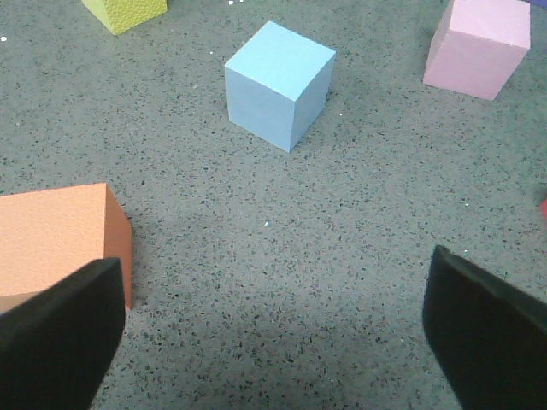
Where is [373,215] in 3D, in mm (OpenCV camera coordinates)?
(73, 22, 308)

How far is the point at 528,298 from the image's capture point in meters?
0.073

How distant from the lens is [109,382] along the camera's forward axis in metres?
0.245

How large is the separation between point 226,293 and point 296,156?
0.121 meters

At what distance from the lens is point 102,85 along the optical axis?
0.364 metres

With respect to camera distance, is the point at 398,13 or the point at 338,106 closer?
the point at 338,106

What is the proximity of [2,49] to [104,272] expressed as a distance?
0.388 meters

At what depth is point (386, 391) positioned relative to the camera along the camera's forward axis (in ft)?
0.815

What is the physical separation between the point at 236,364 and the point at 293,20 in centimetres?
32.1

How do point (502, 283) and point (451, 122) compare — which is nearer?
point (502, 283)

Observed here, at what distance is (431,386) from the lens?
0.251 metres

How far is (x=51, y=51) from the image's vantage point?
1.256ft

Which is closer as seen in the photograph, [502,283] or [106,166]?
[502,283]

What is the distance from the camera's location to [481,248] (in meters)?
0.298

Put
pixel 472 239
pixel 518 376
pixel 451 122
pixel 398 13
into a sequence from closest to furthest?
pixel 518 376 < pixel 472 239 < pixel 451 122 < pixel 398 13

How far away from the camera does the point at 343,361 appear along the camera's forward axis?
0.256 metres

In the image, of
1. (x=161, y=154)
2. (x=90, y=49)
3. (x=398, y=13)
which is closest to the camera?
(x=161, y=154)

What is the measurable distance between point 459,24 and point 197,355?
12.19 inches

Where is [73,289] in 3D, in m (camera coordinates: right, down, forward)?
(-0.038, 0.019, 0.079)

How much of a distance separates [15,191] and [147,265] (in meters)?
0.117

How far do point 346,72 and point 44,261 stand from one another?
0.943 feet

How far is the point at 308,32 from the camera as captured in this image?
1.347 feet

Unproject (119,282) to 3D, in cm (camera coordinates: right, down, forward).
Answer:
(-3.5, 2.2, 9.6)
